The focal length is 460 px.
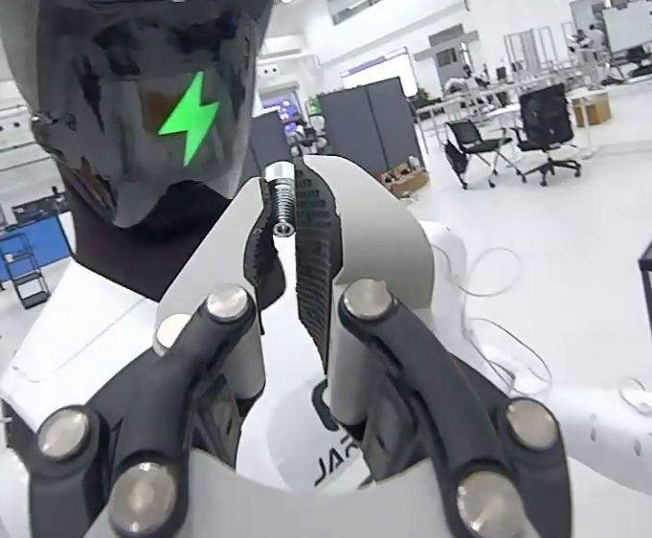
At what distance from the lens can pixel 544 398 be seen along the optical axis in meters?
0.608

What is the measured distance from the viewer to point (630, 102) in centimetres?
504.1

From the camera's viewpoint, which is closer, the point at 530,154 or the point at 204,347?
the point at 204,347

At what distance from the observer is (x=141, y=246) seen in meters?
0.342

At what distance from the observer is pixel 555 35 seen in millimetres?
6459

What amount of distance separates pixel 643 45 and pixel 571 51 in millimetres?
894

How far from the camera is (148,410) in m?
0.072

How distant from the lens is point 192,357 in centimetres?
8.1

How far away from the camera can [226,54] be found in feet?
0.902

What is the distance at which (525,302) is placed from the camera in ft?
9.414

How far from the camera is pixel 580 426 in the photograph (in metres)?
0.559

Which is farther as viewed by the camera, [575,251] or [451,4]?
[451,4]

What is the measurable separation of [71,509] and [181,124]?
26.2cm

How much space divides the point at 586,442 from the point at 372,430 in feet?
1.848

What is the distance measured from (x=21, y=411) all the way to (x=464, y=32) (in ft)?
25.903

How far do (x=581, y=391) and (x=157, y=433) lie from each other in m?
0.623

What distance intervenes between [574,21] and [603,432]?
300.08 inches

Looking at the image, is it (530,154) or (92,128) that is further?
(530,154)

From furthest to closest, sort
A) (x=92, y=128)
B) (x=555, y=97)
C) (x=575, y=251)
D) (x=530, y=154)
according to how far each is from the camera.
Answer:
1. (x=530, y=154)
2. (x=555, y=97)
3. (x=575, y=251)
4. (x=92, y=128)

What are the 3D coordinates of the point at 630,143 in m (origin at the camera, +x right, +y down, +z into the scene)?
(3.171, -1.290, 4.597)

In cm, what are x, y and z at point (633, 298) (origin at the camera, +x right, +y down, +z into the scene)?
(164.8, 16.8, 250.6)

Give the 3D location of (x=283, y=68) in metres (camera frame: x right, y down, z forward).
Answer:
(-0.664, -2.735, 5.961)

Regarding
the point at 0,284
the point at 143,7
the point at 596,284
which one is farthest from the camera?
the point at 0,284
